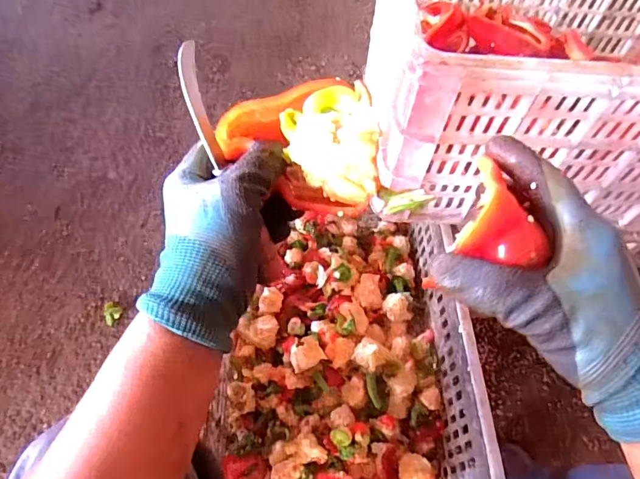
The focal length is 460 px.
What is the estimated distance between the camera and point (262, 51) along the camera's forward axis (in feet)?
4.27

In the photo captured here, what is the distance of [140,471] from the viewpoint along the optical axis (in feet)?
0.84

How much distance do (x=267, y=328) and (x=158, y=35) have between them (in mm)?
1001

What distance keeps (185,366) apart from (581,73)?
44.5cm

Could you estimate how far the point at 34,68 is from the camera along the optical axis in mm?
1222

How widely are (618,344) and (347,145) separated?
19.5 cm

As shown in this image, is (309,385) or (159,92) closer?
(309,385)

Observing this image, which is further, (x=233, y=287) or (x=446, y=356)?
(x=446, y=356)

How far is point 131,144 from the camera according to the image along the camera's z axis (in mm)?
1101

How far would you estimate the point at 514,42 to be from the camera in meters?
0.67

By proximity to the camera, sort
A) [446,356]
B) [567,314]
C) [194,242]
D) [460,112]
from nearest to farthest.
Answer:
[567,314] < [194,242] < [460,112] < [446,356]

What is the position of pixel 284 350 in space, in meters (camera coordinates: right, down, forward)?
(-0.054, 0.169, 0.705)

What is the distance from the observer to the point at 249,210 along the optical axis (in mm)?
297

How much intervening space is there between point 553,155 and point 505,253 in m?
0.36

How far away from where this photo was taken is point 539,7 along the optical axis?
0.74m

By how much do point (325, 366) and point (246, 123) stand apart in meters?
0.44

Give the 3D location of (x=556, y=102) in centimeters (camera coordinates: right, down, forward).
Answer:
(25.3, -14.7, 49.6)

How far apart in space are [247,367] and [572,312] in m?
0.56

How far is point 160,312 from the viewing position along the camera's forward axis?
0.28 metres

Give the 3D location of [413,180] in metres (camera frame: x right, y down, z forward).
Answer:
(0.123, -0.078, 0.605)

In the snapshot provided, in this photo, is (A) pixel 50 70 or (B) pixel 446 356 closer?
(B) pixel 446 356

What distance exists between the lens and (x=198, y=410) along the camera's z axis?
0.938ft

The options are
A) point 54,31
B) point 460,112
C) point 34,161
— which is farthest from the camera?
point 54,31
